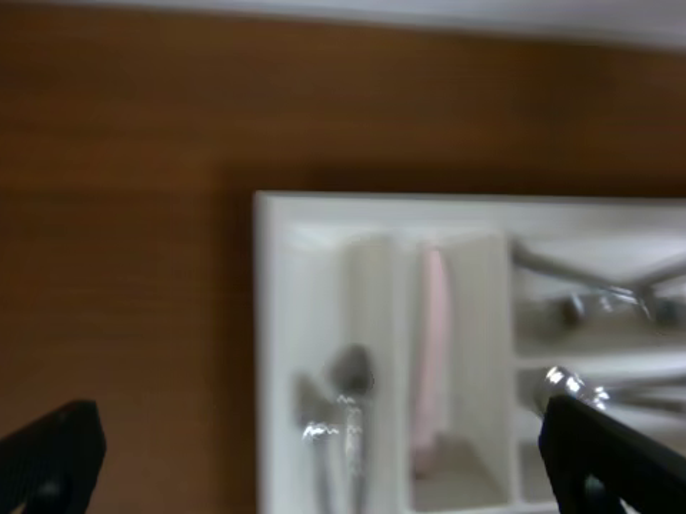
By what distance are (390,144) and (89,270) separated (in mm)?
255

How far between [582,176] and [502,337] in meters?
0.18

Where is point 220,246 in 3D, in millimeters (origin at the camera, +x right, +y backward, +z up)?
(-94, -355, 8)

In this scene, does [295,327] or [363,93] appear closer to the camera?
[295,327]

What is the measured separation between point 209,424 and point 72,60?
0.976 feet

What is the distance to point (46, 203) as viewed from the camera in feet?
1.10

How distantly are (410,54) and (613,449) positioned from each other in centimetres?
38.5

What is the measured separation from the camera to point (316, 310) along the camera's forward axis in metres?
0.36

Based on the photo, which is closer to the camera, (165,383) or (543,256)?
(165,383)

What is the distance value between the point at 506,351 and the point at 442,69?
0.797ft

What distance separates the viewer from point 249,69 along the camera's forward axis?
1.226 ft

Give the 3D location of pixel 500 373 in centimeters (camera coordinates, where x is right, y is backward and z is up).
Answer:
(11.4, -34.0, -8.5)

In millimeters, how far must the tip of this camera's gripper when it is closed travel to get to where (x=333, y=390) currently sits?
271

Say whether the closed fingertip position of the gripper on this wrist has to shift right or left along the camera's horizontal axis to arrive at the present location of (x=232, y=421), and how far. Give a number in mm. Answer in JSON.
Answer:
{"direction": "left", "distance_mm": 79}

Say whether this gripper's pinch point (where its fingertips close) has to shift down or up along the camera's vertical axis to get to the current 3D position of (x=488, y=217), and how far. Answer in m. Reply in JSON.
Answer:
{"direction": "up", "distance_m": 0.063}

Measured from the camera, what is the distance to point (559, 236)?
37.9 cm

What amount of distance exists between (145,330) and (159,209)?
0.09 meters

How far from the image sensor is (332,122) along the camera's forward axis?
0.38 meters

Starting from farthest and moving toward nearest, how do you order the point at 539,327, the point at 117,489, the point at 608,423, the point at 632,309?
the point at 632,309
the point at 539,327
the point at 117,489
the point at 608,423

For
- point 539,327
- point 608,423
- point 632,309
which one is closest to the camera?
point 608,423

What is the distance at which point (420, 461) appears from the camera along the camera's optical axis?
0.36 m

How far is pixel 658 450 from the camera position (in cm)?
7.0

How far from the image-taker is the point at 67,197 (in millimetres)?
338

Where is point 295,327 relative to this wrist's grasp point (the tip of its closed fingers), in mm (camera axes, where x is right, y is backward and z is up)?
(-32, -254, -19)

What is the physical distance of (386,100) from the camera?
392 mm

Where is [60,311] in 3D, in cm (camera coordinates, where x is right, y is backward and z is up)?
(-20.6, -32.9, -4.0)
